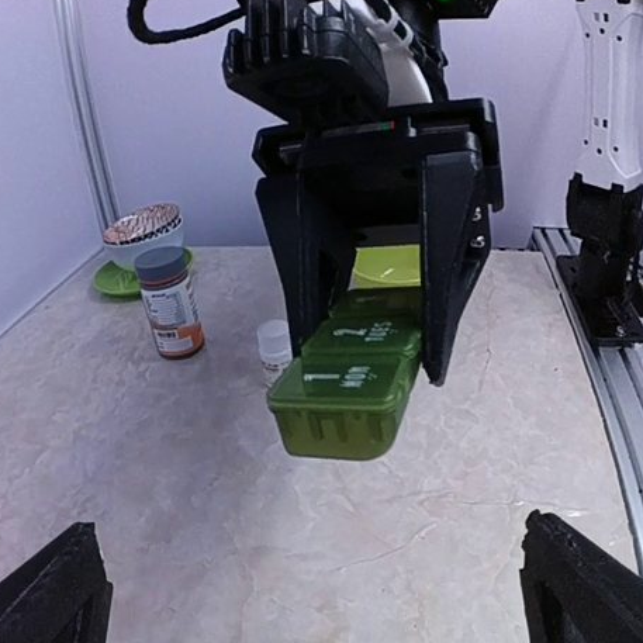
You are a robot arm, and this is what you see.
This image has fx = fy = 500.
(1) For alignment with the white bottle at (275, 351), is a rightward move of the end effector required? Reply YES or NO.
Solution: NO
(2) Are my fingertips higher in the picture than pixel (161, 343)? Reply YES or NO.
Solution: NO
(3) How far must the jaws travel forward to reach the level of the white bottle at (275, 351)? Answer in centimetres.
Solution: 31.6
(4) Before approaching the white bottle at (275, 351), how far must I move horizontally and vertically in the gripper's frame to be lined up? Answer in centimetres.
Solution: left: 2.8 and down: 14.2
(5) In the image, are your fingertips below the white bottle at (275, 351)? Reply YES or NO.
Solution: YES
